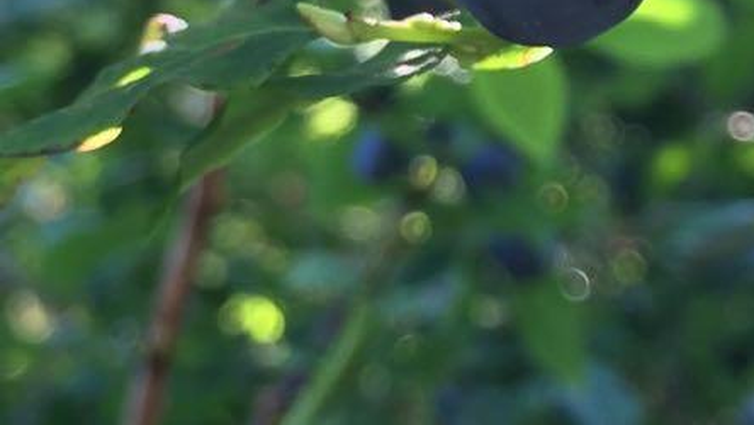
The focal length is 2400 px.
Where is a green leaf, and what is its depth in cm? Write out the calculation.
Pixel: (423, 34)
Opposite edges: (298, 11), (552, 51)
Size in the image = sqrt((552 - 298)^2 + (51 - 11)^2) = 257 px
Physical size ≈ 1.0 cm
Distance from the camera = focal length * physical size / size in the image = 2400 * 1.0 / 257 = 9.3 cm
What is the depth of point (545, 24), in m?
0.091
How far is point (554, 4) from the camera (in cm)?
9.1
